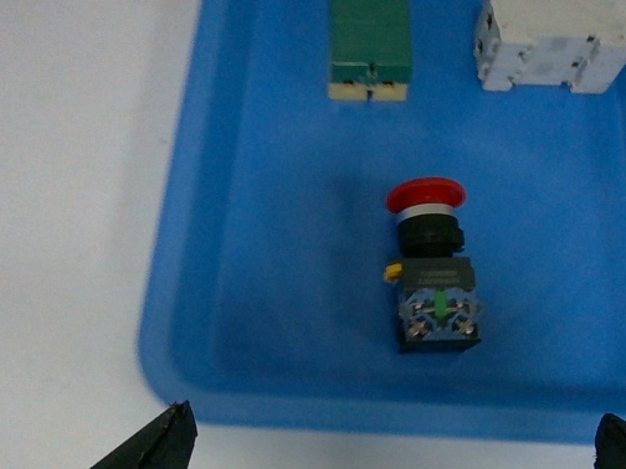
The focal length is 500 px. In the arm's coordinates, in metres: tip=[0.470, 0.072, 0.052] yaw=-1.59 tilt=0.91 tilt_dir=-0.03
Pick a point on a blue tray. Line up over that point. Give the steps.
Blue tray: at (270, 285)
Going straight down, the gripper lands at: (350, 462)
Gap right in the picture: about -0.043 m
Gap up in the picture: about 0.084 m
Picture right, in the arm's axes = (cos(yaw), sin(yaw)) = (cos(-1.59), sin(-1.59)) = (-0.019, -1.000)
Picture up, in the arm's axes = (-sin(yaw), cos(yaw)) = (1.000, -0.019)
Move = gap right * picture right + gap up * picture up = -0.043 * (-0.019, -1.000) + 0.084 * (1.000, -0.019) = (0.085, 0.041) m
Target = tip + move = (0.470, 0.072) + (0.085, 0.041) = (0.555, 0.113) m
Distance to move = sqrt(0.085^2 + 0.041^2) = 0.094 m
Lined up before moving (within 0.02 m)? 0.094 >= 0.02, so no
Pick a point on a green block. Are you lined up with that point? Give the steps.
Green block: at (368, 51)
Going straight down, the gripper lands at: (350, 462)
Gap right in the picture: about 0.004 m
Gap up in the picture: about 0.209 m
Picture right, in the arm's axes = (cos(yaw), sin(yaw)) = (cos(-1.59), sin(-1.59)) = (-0.019, -1.000)
Picture up, in the arm's axes = (-sin(yaw), cos(yaw)) = (1.000, -0.019)
Move = gap right * picture right + gap up * picture up = 0.004 * (-0.019, -1.000) + 0.209 * (1.000, -0.019) = (0.209, -0.008) m
Target = tip + move = (0.470, 0.072) + (0.209, -0.008) = (0.679, 0.064) m
Distance to move = sqrt(0.209^2 + (-0.008)^2) = 0.209 m
Lined up (within 0.02 m)? 0.209 >= 0.02, so no
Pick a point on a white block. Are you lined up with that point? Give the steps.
White block: at (554, 42)
Going straight down, the gripper lands at: (350, 462)
Gap right in the picture: about 0.104 m
Gap up in the picture: about 0.214 m
Picture right, in the arm's axes = (cos(yaw), sin(yaw)) = (cos(-1.59), sin(-1.59)) = (-0.019, -1.000)
Picture up, in the arm's axes = (-sin(yaw), cos(yaw)) = (1.000, -0.019)
Move = gap right * picture right + gap up * picture up = 0.104 * (-0.019, -1.000) + 0.214 * (1.000, -0.019) = (0.212, -0.108) m
Target = tip + move = (0.470, 0.072) + (0.212, -0.108) = (0.682, -0.036) m
Distance to move = sqrt(0.212^2 + (-0.108)^2) = 0.238 m
Lined up (within 0.02 m)? 0.238 >= 0.02, so no
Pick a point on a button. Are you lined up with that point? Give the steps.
Button: at (432, 266)
Going straight down, the gripper lands at: (350, 462)
Gap right in the picture: about 0.032 m
Gap up in the picture: about 0.081 m
Picture right, in the arm's axes = (cos(yaw), sin(yaw)) = (cos(-1.59), sin(-1.59)) = (-0.019, -1.000)
Picture up, in the arm's axes = (-sin(yaw), cos(yaw)) = (1.000, -0.019)
Move = gap right * picture right + gap up * picture up = 0.032 * (-0.019, -1.000) + 0.081 * (1.000, -0.019) = (0.080, -0.034) m
Target = tip + move = (0.470, 0.072) + (0.080, -0.034) = (0.550, 0.038) m
Distance to move = sqrt(0.080^2 + (-0.034)^2) = 0.087 m
Lined up (within 0.02 m)? 0.087 >= 0.02, so no
